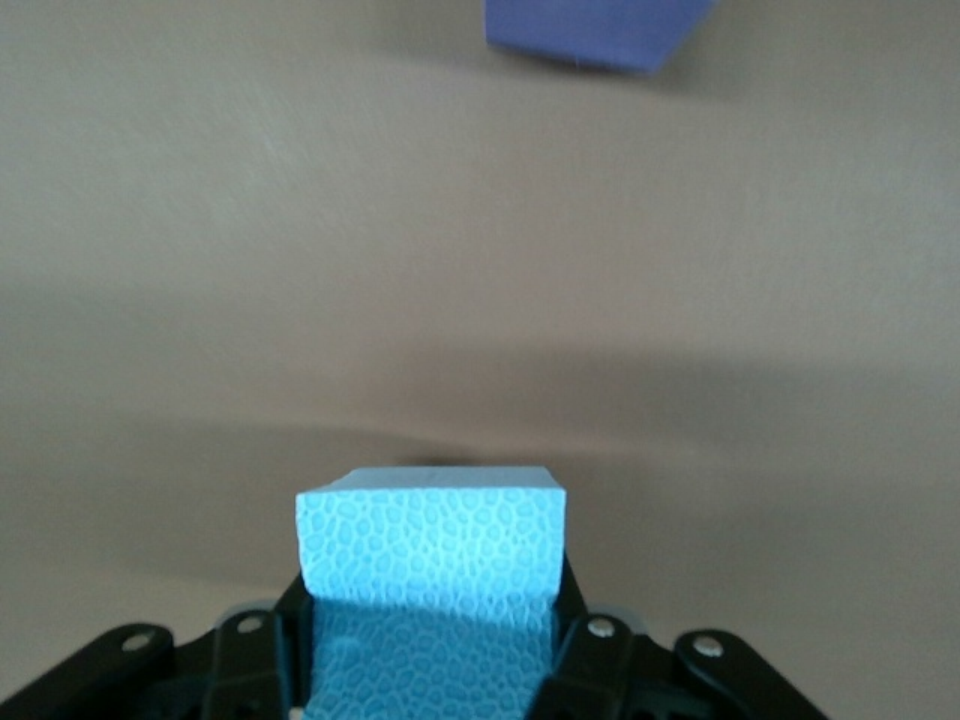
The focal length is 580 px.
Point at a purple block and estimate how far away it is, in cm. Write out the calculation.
Position in the image: (605, 33)
Edge pixels: (486, 36), (686, 36)
Apparent size = 686 - 486 = 200 px
Physical size ≈ 6.1 cm
Distance = focal length · physical size / apparent size = 580 · 6.1 / 200 = 17.7 cm
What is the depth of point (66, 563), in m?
0.225
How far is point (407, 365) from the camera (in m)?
0.214
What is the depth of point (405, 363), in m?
0.214
